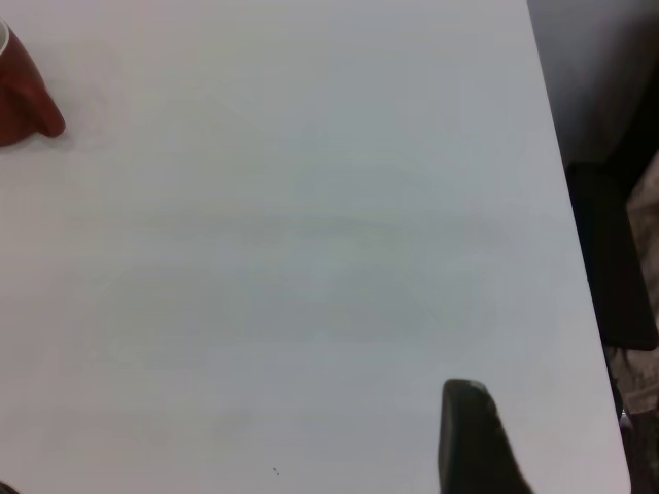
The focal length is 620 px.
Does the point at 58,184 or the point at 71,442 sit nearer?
the point at 71,442

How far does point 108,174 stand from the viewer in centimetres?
52.5

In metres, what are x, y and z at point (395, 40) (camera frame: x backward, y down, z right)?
(-0.605, -0.203, 0.069)

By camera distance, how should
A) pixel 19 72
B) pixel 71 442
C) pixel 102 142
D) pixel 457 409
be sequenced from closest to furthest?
pixel 457 409 < pixel 71 442 < pixel 19 72 < pixel 102 142

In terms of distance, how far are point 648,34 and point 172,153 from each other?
27.45 inches

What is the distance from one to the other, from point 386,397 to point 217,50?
14.22 inches

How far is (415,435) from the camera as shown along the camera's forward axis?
1.403ft

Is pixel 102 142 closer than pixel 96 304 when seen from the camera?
No

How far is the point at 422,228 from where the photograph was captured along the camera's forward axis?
50.5cm

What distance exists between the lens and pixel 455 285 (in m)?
0.48

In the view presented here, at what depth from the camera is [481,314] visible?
0.47m

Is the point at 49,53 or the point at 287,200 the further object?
the point at 49,53

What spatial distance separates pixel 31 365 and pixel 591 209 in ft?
2.27

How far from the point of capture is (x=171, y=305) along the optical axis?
47.0 cm

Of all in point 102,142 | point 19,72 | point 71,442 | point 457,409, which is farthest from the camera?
point 102,142

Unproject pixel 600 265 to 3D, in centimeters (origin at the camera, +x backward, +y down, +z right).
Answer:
(-78.8, 1.6, 34.5)

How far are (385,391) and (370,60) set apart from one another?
1.040 ft

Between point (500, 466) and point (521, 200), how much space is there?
45.3cm

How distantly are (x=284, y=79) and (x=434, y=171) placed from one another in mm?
165

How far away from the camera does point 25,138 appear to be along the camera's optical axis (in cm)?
54.0

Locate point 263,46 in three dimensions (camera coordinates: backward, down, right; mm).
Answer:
(-598, -195, -58)

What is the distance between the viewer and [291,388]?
1.448ft

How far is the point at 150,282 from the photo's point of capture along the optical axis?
0.48m
